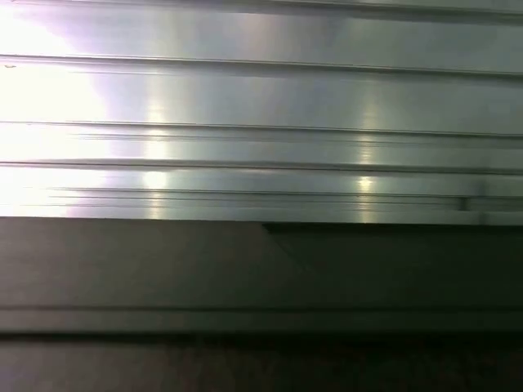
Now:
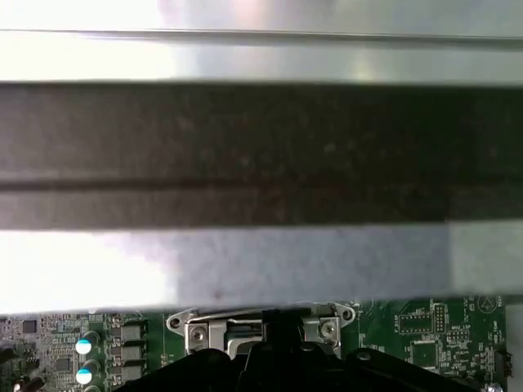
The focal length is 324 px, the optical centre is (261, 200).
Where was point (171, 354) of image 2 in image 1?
out of view
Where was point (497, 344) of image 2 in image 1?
out of view
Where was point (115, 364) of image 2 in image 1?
out of view
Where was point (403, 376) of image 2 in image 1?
on the gripper
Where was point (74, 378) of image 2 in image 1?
out of view
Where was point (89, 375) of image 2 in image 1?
out of view
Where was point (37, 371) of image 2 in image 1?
out of view
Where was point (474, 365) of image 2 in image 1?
out of view
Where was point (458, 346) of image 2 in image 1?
out of view
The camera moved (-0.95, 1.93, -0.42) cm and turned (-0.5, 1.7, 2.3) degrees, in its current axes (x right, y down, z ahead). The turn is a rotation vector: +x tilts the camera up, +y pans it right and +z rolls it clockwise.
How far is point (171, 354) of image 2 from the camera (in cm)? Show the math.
Match in image 1: out of view, so can't triangulate
Depth by eye ~ 17.2 cm
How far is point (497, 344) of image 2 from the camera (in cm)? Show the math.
Match in image 1: out of view, so can't triangulate
Depth by eye ~ 18.7 cm
